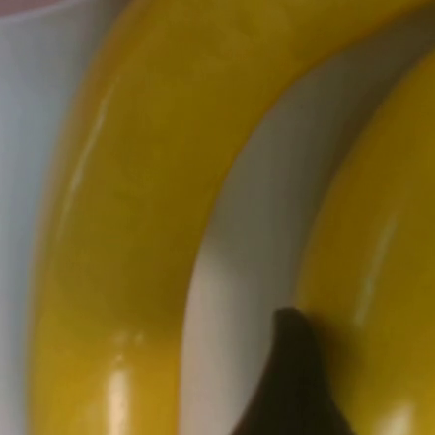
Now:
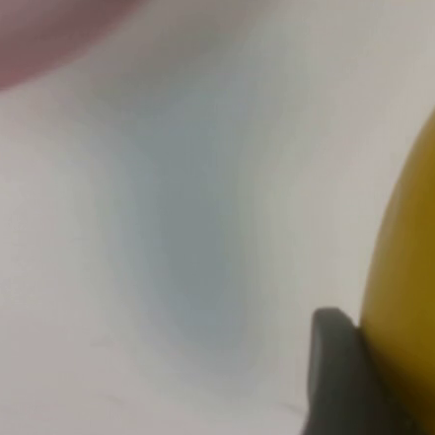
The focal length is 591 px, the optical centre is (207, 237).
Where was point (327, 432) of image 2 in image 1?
on the gripper
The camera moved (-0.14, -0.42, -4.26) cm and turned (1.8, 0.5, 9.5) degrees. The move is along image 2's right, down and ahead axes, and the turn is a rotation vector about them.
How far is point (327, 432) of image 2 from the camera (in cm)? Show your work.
In image 1: it moves with the camera, so can't triangulate
Depth by eye ≈ 6.9 cm
